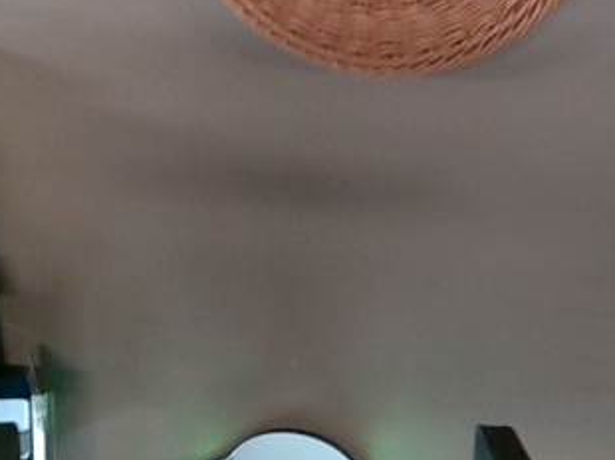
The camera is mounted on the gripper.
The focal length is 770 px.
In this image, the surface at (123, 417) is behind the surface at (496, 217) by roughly 6.9 in.
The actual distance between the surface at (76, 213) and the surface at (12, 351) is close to 7.4 in.
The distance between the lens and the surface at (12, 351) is 30.7 in.
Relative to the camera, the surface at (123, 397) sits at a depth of 30.8 in.
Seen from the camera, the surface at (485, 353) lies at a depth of 26.8 in.
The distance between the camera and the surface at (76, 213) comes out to 27.1 in.
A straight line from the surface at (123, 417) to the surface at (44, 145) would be 11.7 in long.
